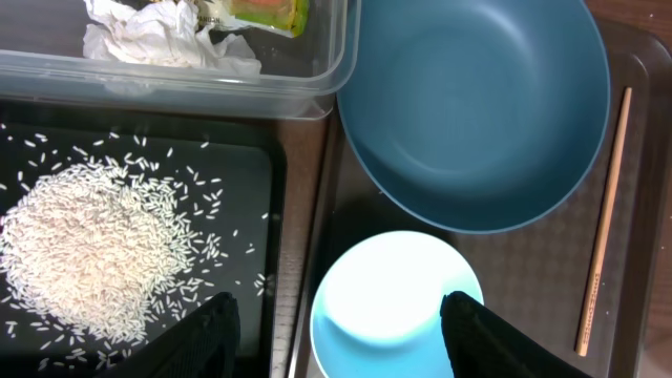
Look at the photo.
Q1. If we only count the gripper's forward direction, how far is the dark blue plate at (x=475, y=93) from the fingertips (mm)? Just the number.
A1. 217

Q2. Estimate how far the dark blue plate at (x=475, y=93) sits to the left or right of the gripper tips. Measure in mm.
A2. right by 113

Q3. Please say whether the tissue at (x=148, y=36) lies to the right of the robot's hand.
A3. no

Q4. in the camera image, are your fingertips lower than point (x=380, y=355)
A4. no

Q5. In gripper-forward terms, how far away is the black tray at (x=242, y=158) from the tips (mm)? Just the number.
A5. 166

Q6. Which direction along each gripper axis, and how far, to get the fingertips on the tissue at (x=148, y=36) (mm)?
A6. left by 116 / up by 66 / forward by 156

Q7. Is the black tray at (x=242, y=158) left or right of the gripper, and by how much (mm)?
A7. left by 71

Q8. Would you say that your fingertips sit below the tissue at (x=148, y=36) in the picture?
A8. yes

